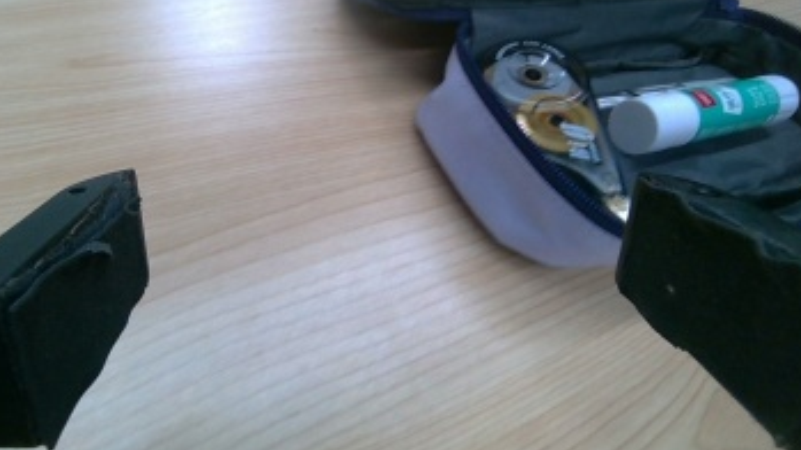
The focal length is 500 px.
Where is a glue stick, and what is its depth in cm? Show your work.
Location: (666, 118)
Edge pixels: (697, 89), (709, 136)
Apparent span = √((709 - 697)² + (136 - 89)²) = 49 px
True span ≈ 2.2 cm
Depth = focal length × true span / apparent span = 500 × 2.2 / 49 = 22.4 cm
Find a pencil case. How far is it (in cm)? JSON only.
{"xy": [623, 26], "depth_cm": 25.7}
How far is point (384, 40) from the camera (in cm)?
26.5
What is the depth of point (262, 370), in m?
0.152
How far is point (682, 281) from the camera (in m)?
0.077
